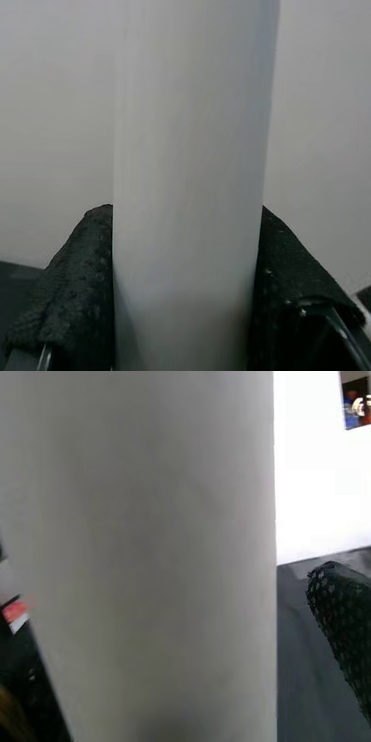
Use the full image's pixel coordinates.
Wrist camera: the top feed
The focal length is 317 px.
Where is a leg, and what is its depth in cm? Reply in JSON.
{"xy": [188, 194], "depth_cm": 5.8}
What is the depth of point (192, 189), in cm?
5.8
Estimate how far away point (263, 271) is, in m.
0.06
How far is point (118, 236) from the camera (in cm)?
6.7
